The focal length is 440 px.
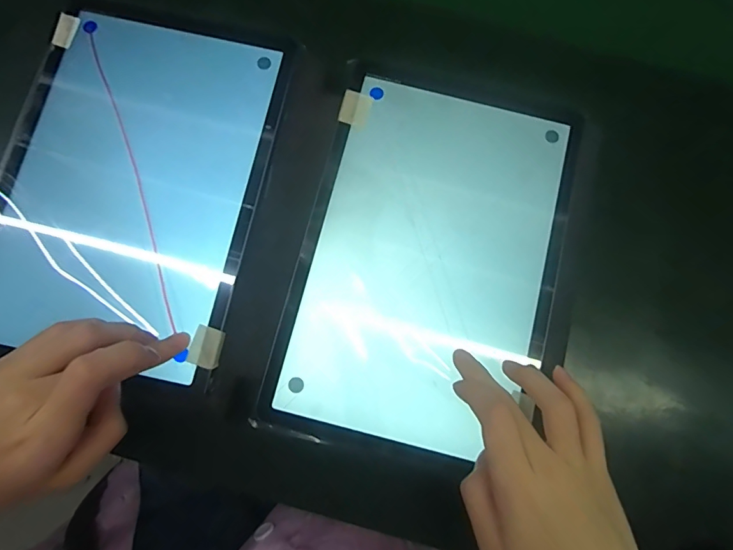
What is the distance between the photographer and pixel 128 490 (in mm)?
459

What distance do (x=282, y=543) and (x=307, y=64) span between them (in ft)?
1.30

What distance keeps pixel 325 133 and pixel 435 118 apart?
7.8 centimetres

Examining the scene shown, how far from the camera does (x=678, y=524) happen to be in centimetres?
57.8

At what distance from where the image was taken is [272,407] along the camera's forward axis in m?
0.27

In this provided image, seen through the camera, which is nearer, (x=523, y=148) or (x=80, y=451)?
(x=80, y=451)

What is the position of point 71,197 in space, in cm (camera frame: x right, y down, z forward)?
(-22.0, -5.8, 32.9)

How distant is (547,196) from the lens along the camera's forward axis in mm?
298

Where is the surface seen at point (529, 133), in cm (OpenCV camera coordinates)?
(11.4, -9.9, 30.7)

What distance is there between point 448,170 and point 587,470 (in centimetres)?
19.8

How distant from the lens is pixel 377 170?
0.996 feet

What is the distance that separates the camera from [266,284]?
0.28 m

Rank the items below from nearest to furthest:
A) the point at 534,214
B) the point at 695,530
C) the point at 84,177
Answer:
the point at 534,214, the point at 84,177, the point at 695,530

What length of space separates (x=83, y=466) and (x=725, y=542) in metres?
0.66

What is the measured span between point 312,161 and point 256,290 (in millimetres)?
95

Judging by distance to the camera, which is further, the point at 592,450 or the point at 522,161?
the point at 522,161

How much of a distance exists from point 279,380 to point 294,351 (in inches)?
0.79

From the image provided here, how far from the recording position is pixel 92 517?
1.460ft

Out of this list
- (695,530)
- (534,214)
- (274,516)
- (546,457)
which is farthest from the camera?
(695,530)

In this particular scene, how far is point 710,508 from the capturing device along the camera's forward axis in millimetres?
550

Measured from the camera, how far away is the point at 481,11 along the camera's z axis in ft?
1.26

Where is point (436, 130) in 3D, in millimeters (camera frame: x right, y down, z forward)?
(49, -101, 309)

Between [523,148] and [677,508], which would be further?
[677,508]
